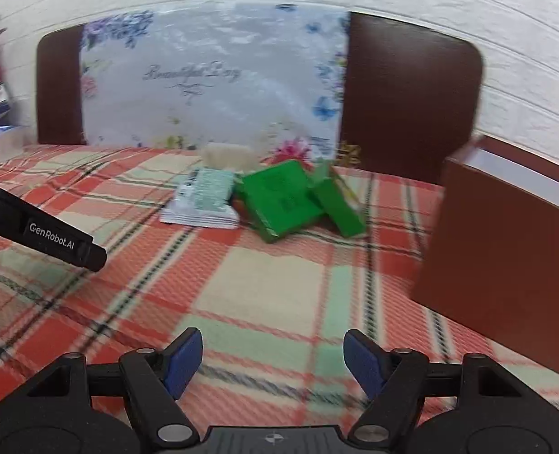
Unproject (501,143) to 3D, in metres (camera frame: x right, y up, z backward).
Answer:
(0.227, 0.090, -0.281)

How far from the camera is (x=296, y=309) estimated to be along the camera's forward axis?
0.203 m

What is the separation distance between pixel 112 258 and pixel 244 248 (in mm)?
104

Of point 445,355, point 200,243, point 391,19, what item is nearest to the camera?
point 445,355

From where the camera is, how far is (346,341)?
12.6cm

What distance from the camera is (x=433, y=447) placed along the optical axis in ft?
0.150

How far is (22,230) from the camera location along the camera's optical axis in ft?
0.373

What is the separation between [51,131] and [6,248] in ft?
1.574

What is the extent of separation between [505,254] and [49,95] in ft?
2.534

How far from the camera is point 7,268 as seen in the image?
7.86 inches

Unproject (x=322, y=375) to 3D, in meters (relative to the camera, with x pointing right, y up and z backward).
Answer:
(0.022, -0.075, -0.157)

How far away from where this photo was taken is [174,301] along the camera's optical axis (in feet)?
0.644

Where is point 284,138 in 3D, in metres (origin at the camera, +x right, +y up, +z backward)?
(0.008, 0.134, -0.494)

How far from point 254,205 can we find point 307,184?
0.187 feet

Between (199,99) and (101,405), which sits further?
(199,99)

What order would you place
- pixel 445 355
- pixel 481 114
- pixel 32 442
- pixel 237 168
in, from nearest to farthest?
pixel 32 442 < pixel 445 355 < pixel 237 168 < pixel 481 114

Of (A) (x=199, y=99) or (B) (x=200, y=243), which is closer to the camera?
(B) (x=200, y=243)

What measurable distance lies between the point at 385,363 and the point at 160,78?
536mm

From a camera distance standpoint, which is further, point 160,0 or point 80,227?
point 160,0

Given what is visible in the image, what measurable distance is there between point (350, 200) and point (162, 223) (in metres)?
0.166

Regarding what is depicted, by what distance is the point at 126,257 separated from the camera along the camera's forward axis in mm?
232

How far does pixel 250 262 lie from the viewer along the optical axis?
244mm

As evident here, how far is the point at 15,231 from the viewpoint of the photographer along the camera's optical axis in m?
0.110
